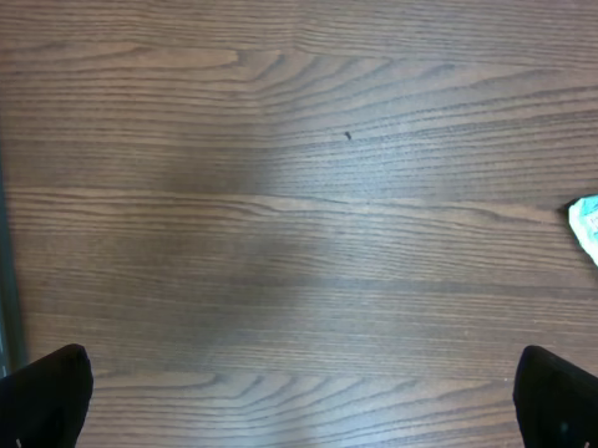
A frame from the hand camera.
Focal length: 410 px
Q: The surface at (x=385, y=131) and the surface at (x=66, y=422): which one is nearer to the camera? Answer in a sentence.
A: The surface at (x=66, y=422) is closer.
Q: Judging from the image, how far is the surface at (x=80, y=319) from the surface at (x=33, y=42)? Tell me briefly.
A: Straight line: 24 centimetres.
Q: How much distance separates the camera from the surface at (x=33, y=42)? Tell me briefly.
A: Depth: 34 centimetres.
